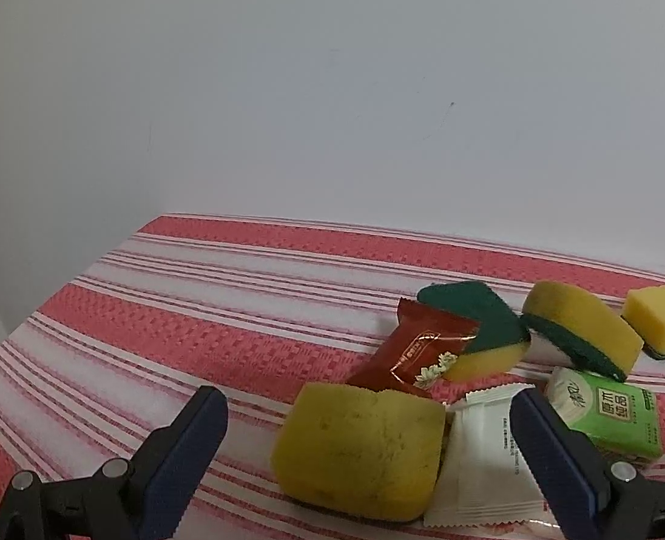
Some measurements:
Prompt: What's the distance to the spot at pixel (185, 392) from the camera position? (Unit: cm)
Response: Around 21 cm

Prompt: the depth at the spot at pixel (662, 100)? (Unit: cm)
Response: Around 22 cm

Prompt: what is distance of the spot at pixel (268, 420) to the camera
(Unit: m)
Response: Around 0.19 m

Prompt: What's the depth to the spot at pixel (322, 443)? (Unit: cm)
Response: Around 14 cm

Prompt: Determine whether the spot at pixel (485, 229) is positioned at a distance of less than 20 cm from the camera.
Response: No

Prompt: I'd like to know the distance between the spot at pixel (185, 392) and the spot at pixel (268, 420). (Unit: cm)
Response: Around 6 cm

